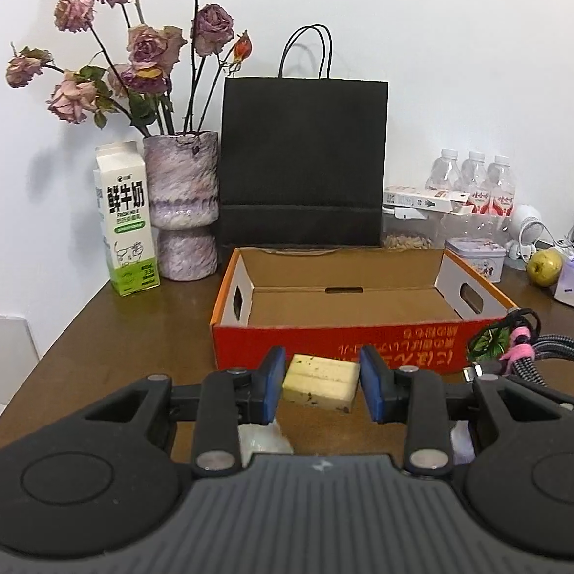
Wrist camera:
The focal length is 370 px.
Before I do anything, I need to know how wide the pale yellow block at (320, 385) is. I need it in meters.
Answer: 0.026 meters
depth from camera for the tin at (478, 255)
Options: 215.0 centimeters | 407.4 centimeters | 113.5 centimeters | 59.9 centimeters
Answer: 59.9 centimeters
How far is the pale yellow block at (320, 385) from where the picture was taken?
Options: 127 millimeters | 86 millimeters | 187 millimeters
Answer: 127 millimeters
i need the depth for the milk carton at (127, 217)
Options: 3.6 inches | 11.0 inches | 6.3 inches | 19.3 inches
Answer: 19.3 inches
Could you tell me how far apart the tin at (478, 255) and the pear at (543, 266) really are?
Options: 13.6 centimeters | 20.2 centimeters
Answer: 13.6 centimeters
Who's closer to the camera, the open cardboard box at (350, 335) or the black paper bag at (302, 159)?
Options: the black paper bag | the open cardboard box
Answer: the open cardboard box
